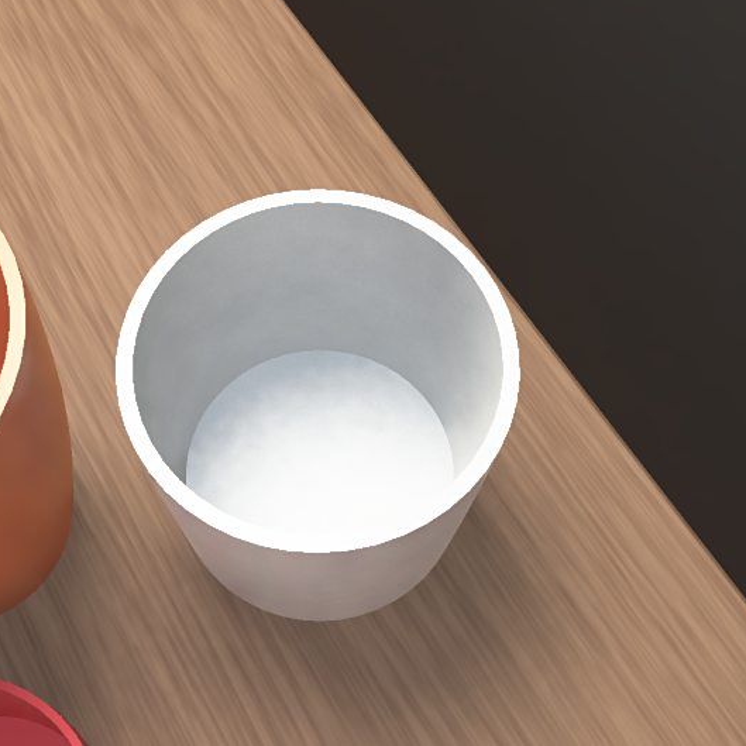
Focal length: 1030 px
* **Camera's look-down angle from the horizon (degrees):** 64°
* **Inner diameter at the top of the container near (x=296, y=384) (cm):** 8.4 cm
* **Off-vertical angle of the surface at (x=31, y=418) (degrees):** 3°
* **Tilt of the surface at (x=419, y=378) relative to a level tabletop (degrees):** 87°
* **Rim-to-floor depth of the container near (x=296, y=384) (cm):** 7.5 cm
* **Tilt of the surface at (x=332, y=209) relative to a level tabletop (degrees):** 87°
